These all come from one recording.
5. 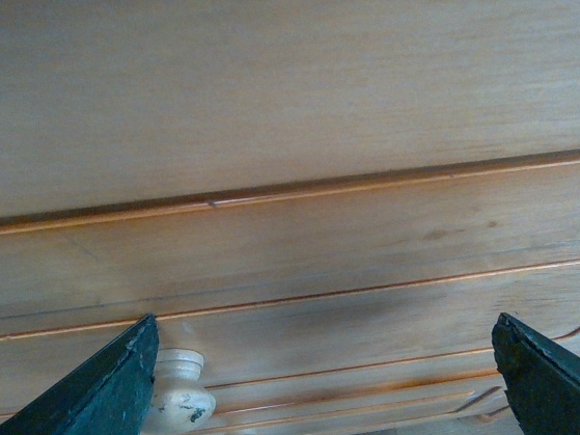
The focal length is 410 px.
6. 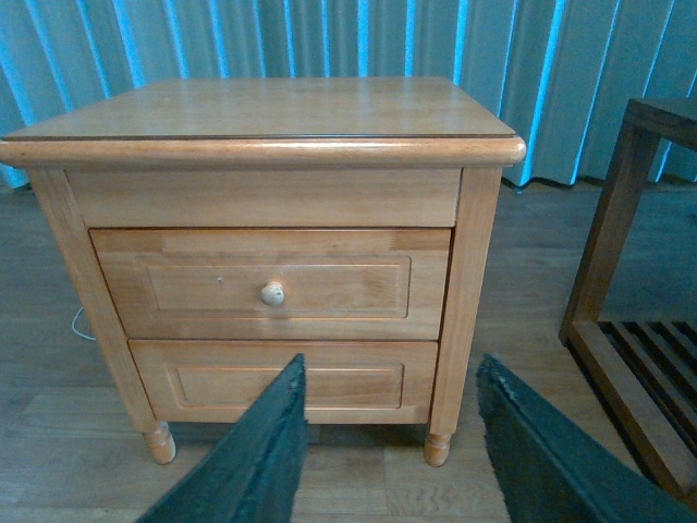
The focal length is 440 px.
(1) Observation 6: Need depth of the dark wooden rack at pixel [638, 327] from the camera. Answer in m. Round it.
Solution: 0.83
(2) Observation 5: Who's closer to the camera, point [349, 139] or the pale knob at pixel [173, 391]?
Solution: point [349, 139]
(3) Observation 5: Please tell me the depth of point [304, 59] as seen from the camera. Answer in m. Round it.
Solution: 0.05
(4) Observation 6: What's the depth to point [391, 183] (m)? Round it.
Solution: 0.40
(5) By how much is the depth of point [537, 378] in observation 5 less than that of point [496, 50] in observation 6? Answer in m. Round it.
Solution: 1.31
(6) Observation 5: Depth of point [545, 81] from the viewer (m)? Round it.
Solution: 0.06
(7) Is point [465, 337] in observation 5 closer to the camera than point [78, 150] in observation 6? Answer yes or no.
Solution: yes
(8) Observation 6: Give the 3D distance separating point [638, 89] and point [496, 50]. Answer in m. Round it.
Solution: 0.50
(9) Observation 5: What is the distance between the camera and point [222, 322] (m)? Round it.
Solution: 0.11
